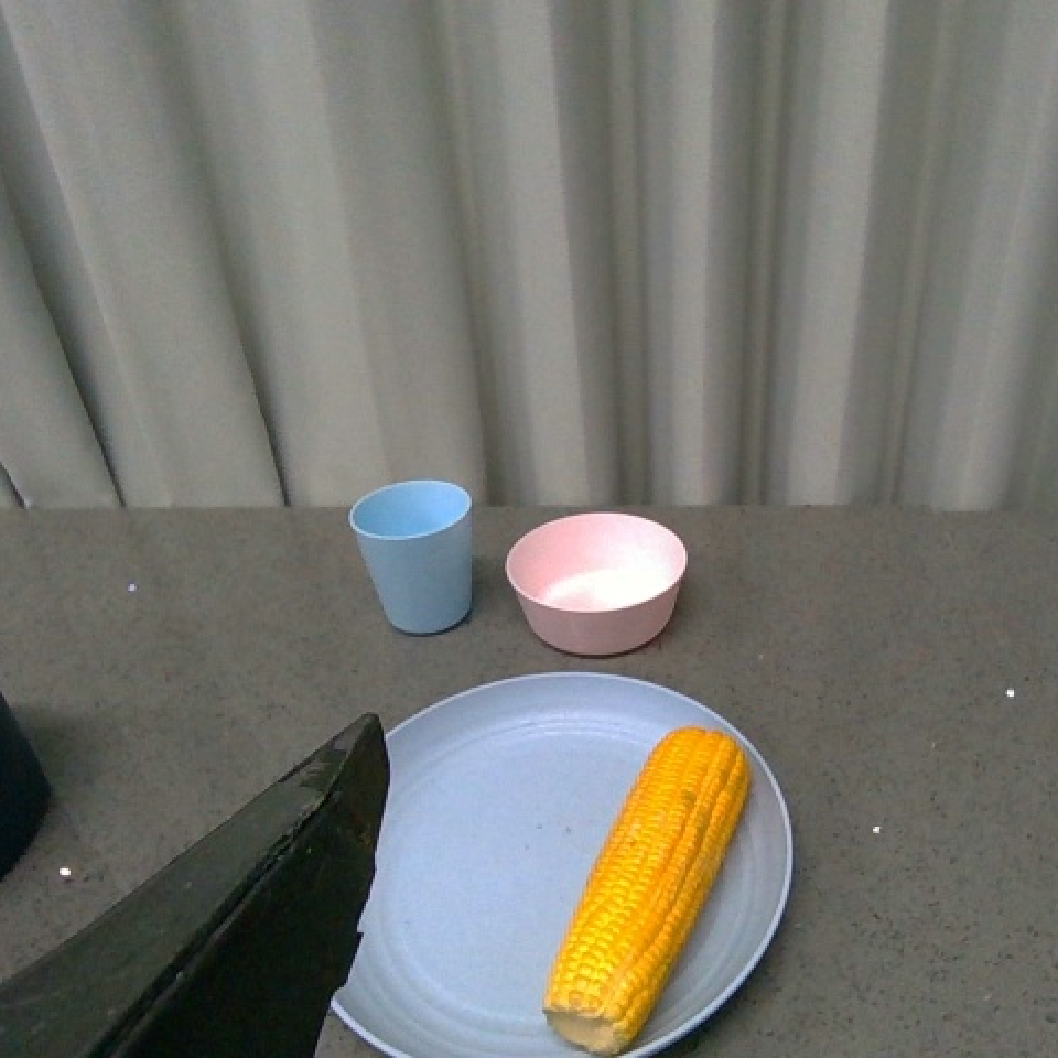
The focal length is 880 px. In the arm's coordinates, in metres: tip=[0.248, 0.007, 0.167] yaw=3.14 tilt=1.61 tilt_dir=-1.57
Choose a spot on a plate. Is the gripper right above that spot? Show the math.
Plate: at (516, 770)
Going straight down, the gripper lands: below the picture
Error right in the picture ≈ -0.092 m
Error up in the picture ≈ 0.279 m
Picture right, in the arm's axes = (cos(yaw), sin(yaw)) = (cos(3.14), sin(3.14)) = (-1.000, 0.002)
Picture up, in the arm's axes = (-sin(yaw), cos(yaw)) = (-0.002, -1.000)
Move = error right × picture right + error up × picture up = -0.092 × (-1.000, 0.002) + 0.279 × (-0.002, -1.000) = (0.091, -0.279) m
Goal = tip + move = (0.248, 0.007) + (0.091, -0.279) = (0.339, -0.272) m
Length of the move = √(0.091² + (-0.279)²) = 0.293 m
Lined up (within 0.02 m)? 0.293 ≥ 0.02, so no
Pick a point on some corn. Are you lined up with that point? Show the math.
Corn: at (664, 849)
Going straight down, the gripper lands: below the picture
Error right in the picture ≈ -0.012 m
Error up in the picture ≈ 0.188 m
Picture right, in the arm's axes = (cos(yaw), sin(yaw)) = (cos(3.14), sin(3.14)) = (-1.000, 0.002)
Picture up, in the arm's axes = (-sin(yaw), cos(yaw)) = (-0.002, -1.000)
Move = error right × picture right + error up × picture up = -0.012 × (-1.000, 0.002) + 0.188 × (-0.002, -1.000) = (0.012, -0.188) m
Goal = tip + move = (0.248, 0.007) + (0.012, -0.188) = (0.260, -0.181) m
Length of the move = √(0.012² + (-0.188)²) = 0.188 m
Lined up (within 0.02 m)? 0.188 ≥ 0.02, so no
